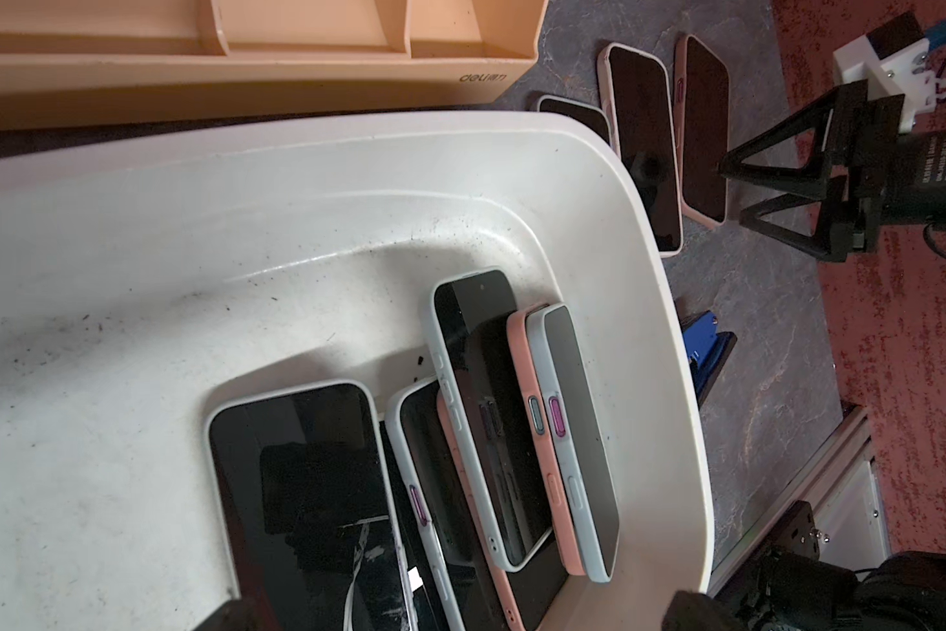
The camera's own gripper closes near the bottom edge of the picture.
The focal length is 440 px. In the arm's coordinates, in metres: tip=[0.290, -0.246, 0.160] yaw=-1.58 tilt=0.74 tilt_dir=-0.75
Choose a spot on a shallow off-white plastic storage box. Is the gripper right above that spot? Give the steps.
Shallow off-white plastic storage box: at (89, 291)
Spot straight below the gripper: (327, 500)
Gap right in the picture ≈ -0.089 m
Gap up in the picture ≈ 0.083 m
Picture right, in the arm's axes = (cos(yaw), sin(yaw)) = (cos(-1.58), sin(-1.58)) = (-0.009, -1.000)
Picture up, in the arm's axes = (-sin(yaw), cos(yaw)) = (1.000, -0.009)
Move = gap right × picture right + gap up × picture up = -0.089 × (-0.009, -1.000) + 0.083 × (1.000, -0.009) = (0.084, 0.088) m
Goal = tip + move = (0.290, -0.246) + (0.084, 0.088) = (0.374, -0.158) m
Length of the move = √(0.084² + 0.088²) = 0.122 m
Lined up (within 0.02 m)? 0.122 ≥ 0.02, so no
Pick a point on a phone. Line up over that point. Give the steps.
Phone: at (296, 456)
Spot straight below the gripper: (327, 500)
Gap right in the picture ≈ -0.013 m
Gap up in the picture ≈ 0.020 m
Picture right, in the arm's axes = (cos(yaw), sin(yaw)) = (cos(-1.58), sin(-1.58)) = (-0.009, -1.000)
Picture up, in the arm's axes = (-sin(yaw), cos(yaw)) = (1.000, -0.009)
Move = gap right × picture right + gap up × picture up = -0.013 × (-0.009, -1.000) + 0.020 × (1.000, -0.009) = (0.020, 0.013) m
Goal = tip + move = (0.290, -0.246) + (0.020, 0.013) = (0.310, -0.233) m
Length of the move = √(0.020² + 0.013²) = 0.024 m
Lined up already (within 0.02 m)? 0.024 ≥ 0.02, so no
